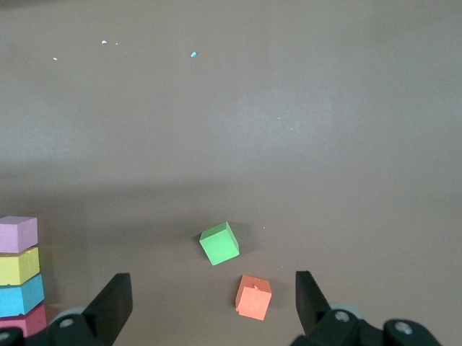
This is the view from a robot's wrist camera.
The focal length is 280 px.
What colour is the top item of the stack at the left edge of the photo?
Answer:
The top item of the stack is light purple.
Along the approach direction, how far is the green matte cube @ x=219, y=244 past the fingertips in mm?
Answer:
roughly 383 millimetres
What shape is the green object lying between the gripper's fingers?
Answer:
A cube
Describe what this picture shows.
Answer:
A black gripper is over a plain grey-brown surface with a green cube and an orange cube lying loose on it, beside a stack of purple, yellow, blue and pink cubes at the left edge.
